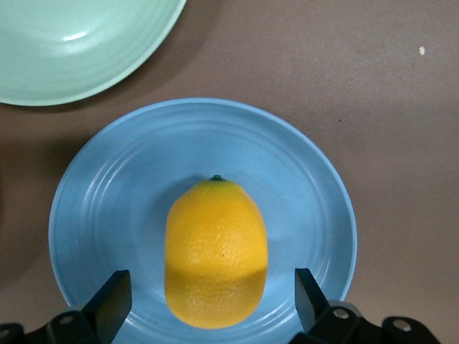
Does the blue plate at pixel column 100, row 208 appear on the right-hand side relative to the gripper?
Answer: no
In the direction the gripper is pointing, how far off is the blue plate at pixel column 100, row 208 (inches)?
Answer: 0.9 inches.
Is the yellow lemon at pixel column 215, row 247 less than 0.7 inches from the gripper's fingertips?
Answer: no
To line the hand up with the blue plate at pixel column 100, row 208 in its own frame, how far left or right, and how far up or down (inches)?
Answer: 3.0 inches left / 1.3 inches up.
